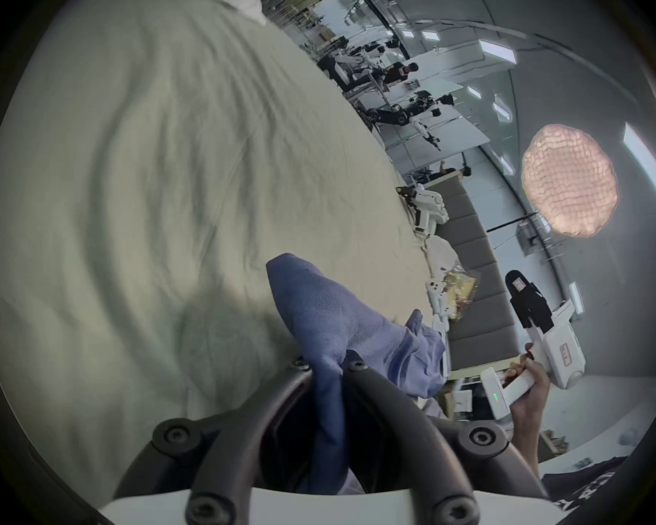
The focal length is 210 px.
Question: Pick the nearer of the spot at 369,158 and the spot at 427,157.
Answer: Going with the spot at 369,158.

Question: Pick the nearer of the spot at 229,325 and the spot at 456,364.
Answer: Going with the spot at 229,325.

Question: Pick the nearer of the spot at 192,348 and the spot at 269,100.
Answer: Going with the spot at 192,348.

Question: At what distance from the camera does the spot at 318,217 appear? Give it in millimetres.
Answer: Close to 241 mm.

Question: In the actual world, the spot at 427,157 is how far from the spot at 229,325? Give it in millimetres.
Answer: Somewhere around 3267 mm.

